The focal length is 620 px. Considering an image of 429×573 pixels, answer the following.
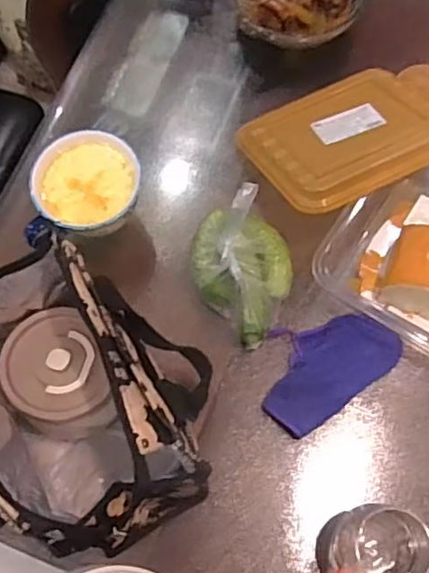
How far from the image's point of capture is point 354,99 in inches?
31.05

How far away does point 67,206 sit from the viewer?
716 mm

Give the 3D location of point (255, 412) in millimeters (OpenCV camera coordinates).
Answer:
(49, 150, 720)

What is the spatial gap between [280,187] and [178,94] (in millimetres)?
286

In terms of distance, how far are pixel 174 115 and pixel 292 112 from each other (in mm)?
203

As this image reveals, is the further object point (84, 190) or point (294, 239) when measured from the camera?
point (294, 239)

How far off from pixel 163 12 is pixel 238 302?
520mm

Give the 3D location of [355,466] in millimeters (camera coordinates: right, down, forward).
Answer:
(163, 207, 693)

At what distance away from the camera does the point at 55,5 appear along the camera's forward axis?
109.9 cm

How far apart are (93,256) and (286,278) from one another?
10.05 inches

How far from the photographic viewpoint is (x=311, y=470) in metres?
0.69

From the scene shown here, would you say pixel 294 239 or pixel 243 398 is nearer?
pixel 243 398

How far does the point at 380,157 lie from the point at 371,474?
0.36 metres

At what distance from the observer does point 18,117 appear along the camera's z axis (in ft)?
4.09

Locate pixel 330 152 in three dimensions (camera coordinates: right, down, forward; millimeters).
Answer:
(136, -155, 747)

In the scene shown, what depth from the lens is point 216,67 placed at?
3.089ft

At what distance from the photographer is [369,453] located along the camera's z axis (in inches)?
27.35

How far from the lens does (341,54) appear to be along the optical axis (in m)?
0.95

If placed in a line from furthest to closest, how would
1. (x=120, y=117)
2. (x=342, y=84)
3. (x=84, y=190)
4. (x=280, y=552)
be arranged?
(x=120, y=117)
(x=342, y=84)
(x=84, y=190)
(x=280, y=552)

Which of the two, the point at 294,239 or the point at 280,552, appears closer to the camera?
the point at 280,552

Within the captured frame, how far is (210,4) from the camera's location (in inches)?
39.15

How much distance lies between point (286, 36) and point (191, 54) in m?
0.17

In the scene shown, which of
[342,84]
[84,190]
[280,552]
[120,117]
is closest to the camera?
[280,552]
